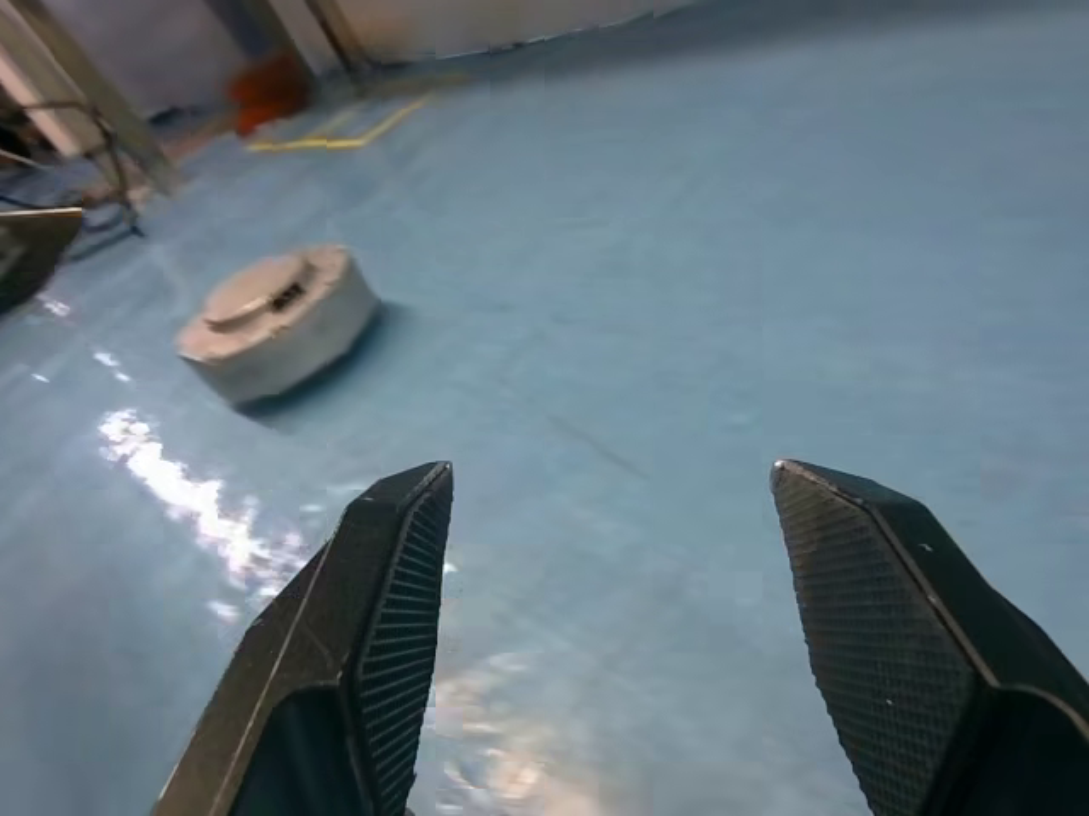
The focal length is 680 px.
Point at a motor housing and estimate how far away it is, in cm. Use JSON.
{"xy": [276, 322], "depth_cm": 30.6}
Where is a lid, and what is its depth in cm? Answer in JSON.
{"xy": [264, 286], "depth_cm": 32.4}
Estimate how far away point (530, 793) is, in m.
0.146
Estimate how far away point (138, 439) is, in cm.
35.2
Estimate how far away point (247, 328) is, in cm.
31.3
